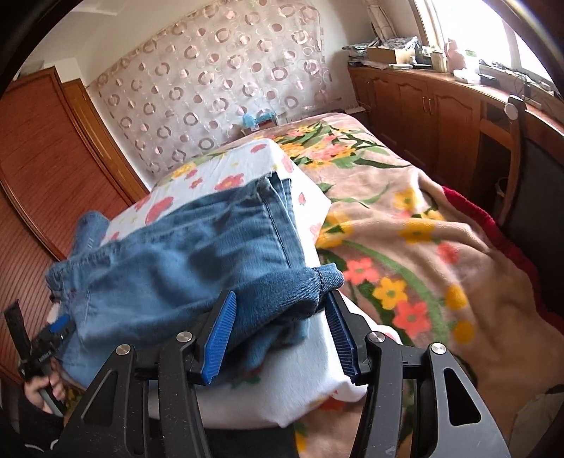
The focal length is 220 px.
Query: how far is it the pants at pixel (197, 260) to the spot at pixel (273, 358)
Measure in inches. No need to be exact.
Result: 4 in.
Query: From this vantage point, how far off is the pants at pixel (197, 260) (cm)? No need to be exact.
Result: 18 cm.
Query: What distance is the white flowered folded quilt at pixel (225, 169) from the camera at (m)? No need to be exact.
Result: 0.36 m.
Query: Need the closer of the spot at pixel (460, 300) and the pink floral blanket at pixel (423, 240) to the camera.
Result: The spot at pixel (460, 300).
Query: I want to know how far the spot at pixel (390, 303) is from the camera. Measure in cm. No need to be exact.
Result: 34 cm.
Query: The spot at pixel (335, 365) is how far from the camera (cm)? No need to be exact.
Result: 12 cm.
